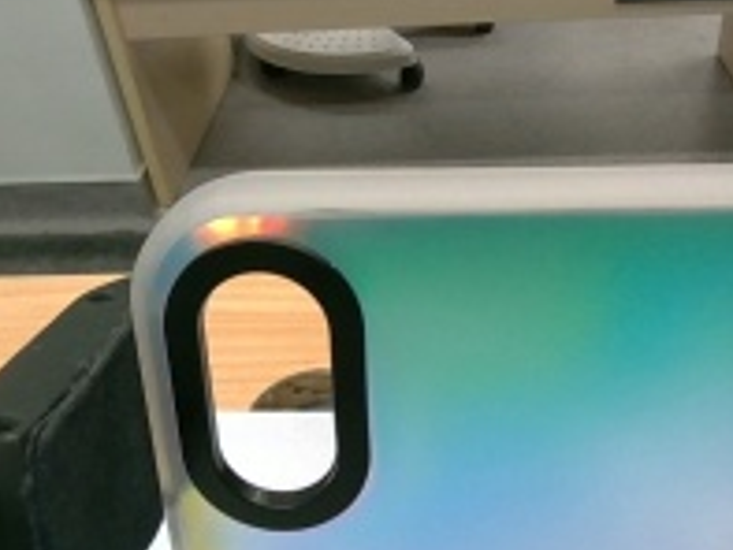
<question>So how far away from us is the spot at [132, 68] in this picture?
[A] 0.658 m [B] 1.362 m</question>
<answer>[B]</answer>
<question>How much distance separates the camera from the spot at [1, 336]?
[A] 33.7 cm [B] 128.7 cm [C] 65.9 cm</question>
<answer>[A]</answer>
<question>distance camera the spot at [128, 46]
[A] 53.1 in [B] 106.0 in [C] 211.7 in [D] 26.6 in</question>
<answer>[A]</answer>
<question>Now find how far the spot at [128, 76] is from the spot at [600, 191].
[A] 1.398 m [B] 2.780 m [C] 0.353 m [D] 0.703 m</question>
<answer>[A]</answer>
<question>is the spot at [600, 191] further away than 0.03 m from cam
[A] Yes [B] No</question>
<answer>[A]</answer>
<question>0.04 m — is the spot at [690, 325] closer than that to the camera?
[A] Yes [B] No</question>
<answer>[B]</answer>
